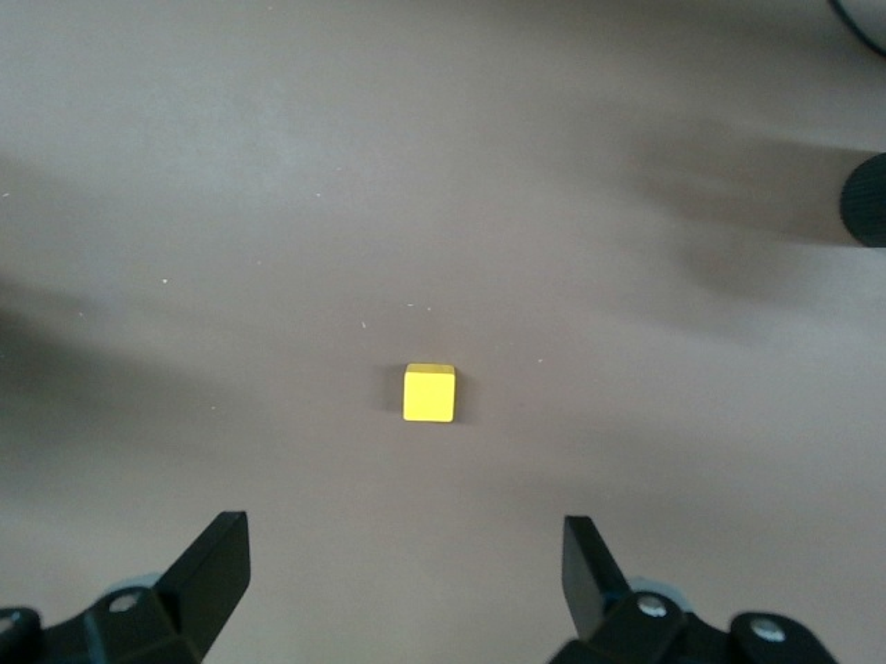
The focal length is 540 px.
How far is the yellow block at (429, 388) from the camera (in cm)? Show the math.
Real size: about 5.7 cm
Edge pixels: (429, 364), (429, 421)
Size in pixels = 421 - 364 = 57 px
Depth = focal length * real size / size in pixels = 540 * 5.7 / 57 = 54.0 cm
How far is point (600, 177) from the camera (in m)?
0.545
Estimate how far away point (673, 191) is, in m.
0.545
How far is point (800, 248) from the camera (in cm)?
55.0
